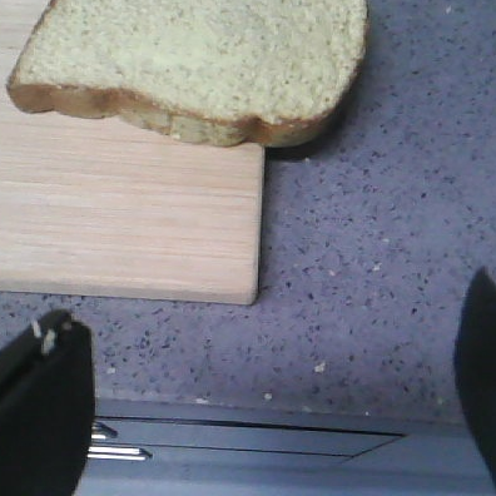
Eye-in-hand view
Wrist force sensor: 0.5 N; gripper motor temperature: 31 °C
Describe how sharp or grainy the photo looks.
Slightly soft and grainy
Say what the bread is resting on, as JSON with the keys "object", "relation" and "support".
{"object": "bread", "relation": "on", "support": "wooden board"}
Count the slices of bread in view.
There is one slice of bread.
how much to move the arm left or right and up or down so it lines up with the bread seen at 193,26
3.3 cm to the left / 3.9 cm up
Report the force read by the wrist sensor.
0.5 N
